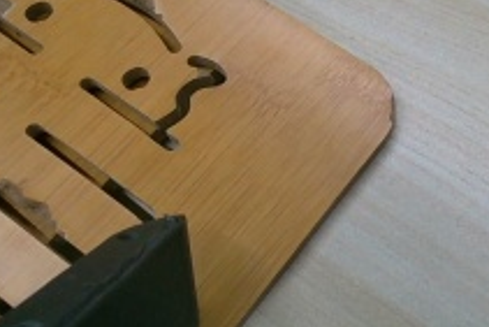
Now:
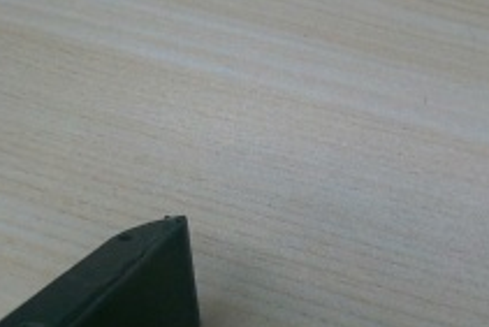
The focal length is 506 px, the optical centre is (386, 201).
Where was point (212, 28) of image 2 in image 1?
out of view
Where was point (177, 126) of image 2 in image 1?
out of view
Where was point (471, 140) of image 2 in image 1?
out of view
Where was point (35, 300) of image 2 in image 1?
on the gripper
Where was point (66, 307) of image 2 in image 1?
on the gripper
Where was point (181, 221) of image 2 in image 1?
on the gripper
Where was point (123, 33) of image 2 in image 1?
out of view
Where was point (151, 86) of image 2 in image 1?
out of view
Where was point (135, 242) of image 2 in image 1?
on the gripper
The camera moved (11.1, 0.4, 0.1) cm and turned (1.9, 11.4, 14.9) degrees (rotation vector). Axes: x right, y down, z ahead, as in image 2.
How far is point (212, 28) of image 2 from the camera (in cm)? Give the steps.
Same point in image 1: out of view, so can't triangulate
Depth by eye ~ 13.5 cm
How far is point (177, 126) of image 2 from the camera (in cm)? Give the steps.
Same point in image 1: out of view, so can't triangulate
Depth by eye ~ 12.1 cm
